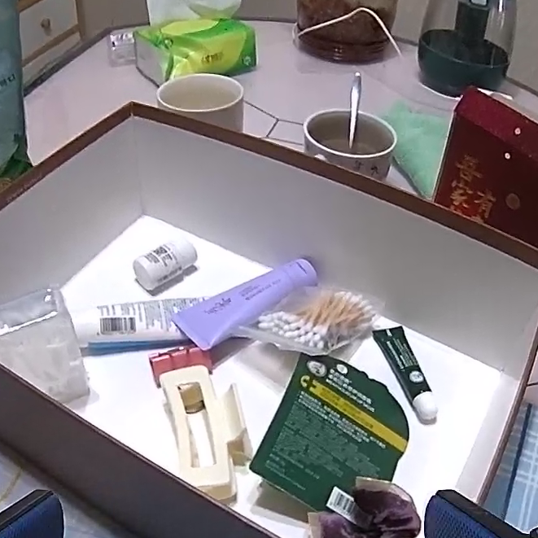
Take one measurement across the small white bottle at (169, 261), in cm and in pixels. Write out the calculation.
Actual size ~ 5.3 cm
Edge pixels: (136, 281), (194, 247)
Apparent size = sqrt((194 - 136)**2 + (281 - 247)**2) = 67 px
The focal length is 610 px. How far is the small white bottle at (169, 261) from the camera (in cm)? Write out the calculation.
Depth = focal length * actual size / apparent size = 610 * 5.3 / 67 = 48.3 cm
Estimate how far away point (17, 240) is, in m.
0.408
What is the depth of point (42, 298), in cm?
35.8
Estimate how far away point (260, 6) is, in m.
1.171
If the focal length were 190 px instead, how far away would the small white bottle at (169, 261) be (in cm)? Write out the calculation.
Depth = focal length * actual size / apparent size = 190 * 5.3 / 67 = 15.0 cm
